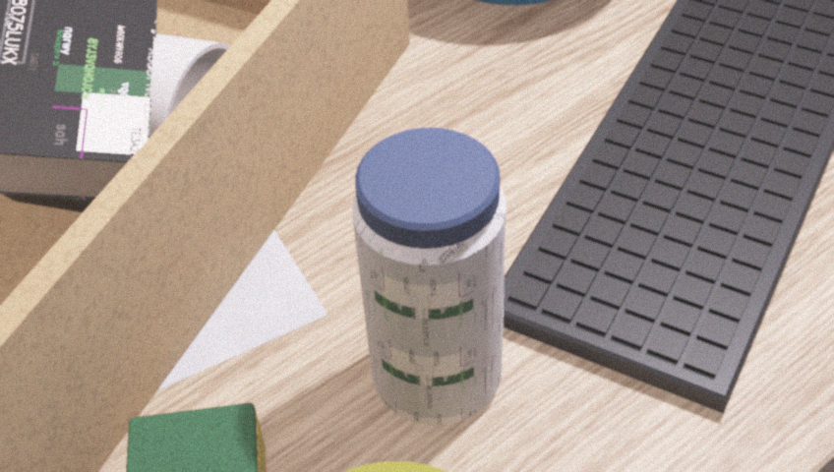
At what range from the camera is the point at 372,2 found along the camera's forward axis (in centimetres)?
67.9

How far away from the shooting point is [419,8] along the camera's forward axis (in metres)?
0.782

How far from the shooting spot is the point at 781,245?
1.985 feet

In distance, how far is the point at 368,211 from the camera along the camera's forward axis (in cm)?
45.7

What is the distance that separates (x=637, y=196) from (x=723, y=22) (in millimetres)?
172

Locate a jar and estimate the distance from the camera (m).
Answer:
[432,271], 0.463 m

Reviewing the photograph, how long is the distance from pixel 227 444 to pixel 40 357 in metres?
0.091

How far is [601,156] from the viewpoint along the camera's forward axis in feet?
2.139

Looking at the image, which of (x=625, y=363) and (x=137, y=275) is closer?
(x=137, y=275)

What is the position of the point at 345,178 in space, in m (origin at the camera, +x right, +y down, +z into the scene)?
(-0.043, -0.034, 0.673)

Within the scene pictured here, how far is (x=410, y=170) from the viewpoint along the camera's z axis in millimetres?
468

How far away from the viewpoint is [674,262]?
1.956 ft

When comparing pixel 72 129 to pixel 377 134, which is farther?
pixel 377 134

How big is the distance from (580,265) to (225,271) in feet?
0.624

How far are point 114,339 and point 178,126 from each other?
10.4cm

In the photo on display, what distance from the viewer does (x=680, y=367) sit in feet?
1.820

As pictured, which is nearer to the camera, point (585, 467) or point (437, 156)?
point (437, 156)

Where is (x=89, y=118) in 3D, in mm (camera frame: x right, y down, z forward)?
(-162, -58, 556)
